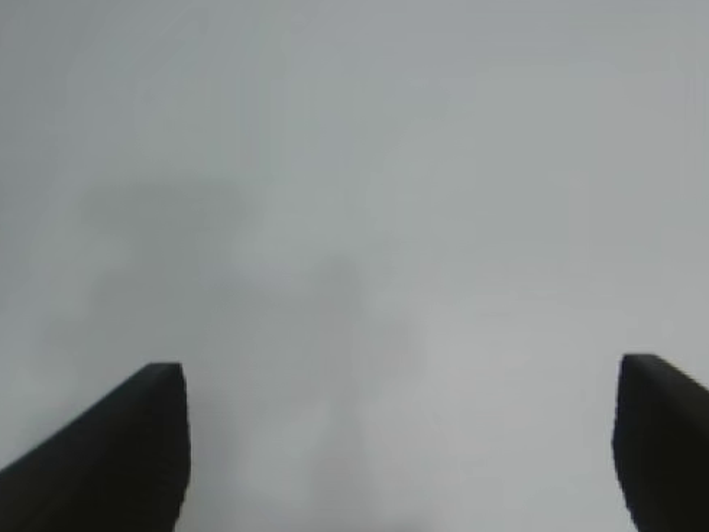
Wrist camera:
(1) Pixel column 696, row 153 and pixel column 227, row 441: which of them is farther from the lens?
Solution: pixel column 696, row 153
(2) Pixel column 570, row 411 and pixel column 146, row 339: which of them is farther from the lens?
Solution: pixel column 146, row 339
(3) Pixel column 235, row 477 and pixel column 197, row 373: which of them is farther from the lens?
Solution: pixel column 197, row 373
(4) Looking at this photo, what's the depth of pixel column 407, row 161 in inches? Round it. Just the number.
Solution: 18
(5) Checking: how far is pixel column 407, row 161 from pixel column 696, row 153 in inches? Round it. Just the number.
Solution: 7
